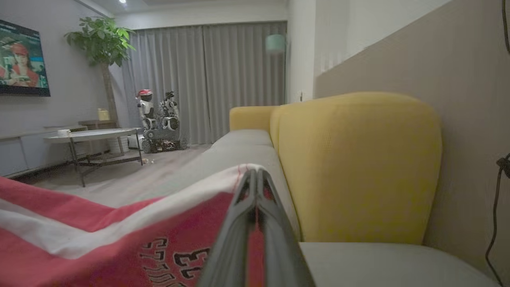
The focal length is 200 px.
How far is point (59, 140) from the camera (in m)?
1.631
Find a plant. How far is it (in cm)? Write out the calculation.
Position in the image: (100, 40)
Opposite edges: (86, 57), (117, 25)
Size in the image = √((117 - 86)² + (57 - 25)²) = 45 px
True size ≈ 62.9 cm
Depth = focal length · true size / size in the image = 200 · 62.9 / 45 = 279.6 cm
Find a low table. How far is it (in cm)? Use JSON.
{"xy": [92, 136], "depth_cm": 176.5}
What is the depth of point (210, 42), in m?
3.375
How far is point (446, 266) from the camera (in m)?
0.343
